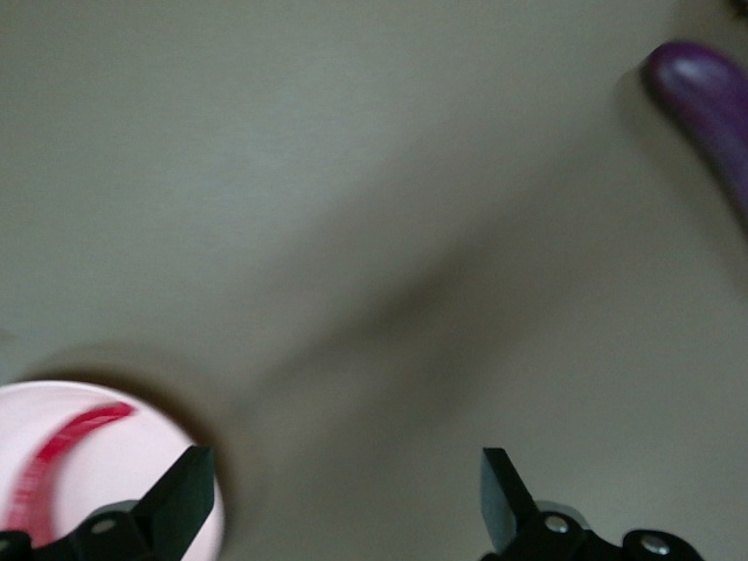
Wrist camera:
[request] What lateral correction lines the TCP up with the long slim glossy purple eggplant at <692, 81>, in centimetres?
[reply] Right: 19.7 centimetres
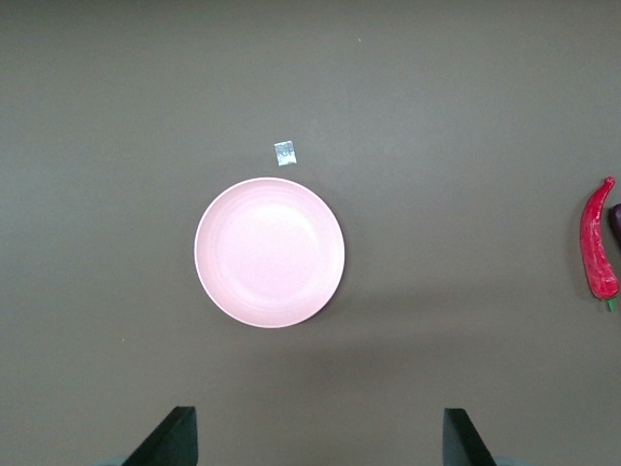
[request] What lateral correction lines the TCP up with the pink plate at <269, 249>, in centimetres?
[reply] Left: 9.5 centimetres
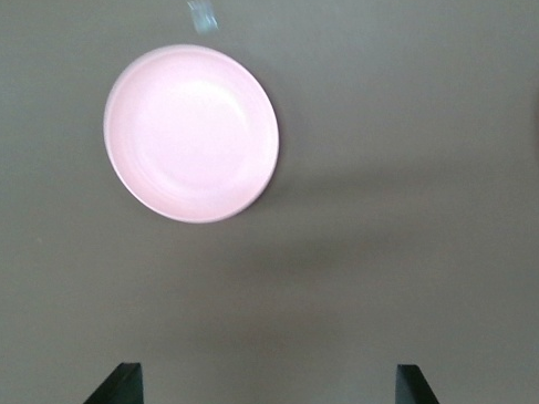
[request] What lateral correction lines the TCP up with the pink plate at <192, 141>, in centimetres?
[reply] Left: 11.5 centimetres
